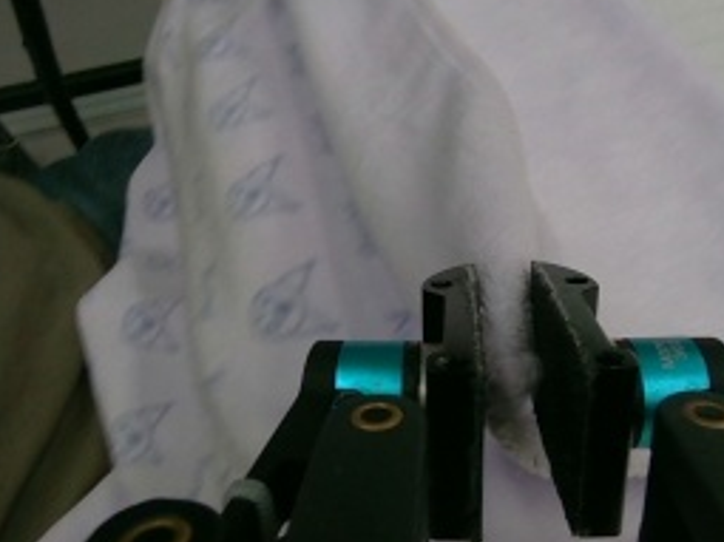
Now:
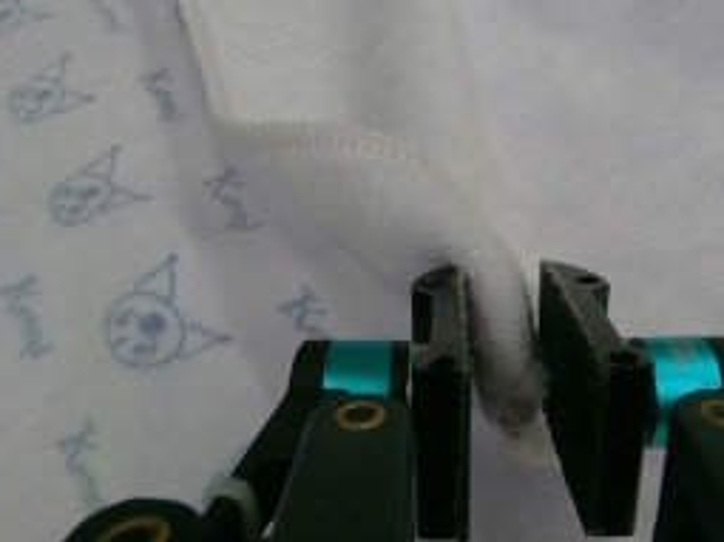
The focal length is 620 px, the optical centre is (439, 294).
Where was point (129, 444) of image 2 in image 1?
out of view
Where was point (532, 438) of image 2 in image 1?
moved
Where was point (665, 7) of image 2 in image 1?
out of view
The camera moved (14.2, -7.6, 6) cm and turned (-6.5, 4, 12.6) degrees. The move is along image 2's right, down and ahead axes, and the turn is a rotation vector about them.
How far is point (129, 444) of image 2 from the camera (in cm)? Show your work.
In image 1: out of view, so can't triangulate
Depth ≈ 13.2 cm
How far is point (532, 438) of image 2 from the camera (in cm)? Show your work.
In image 1: it moved, so can't triangulate
Depth ≈ 10.0 cm
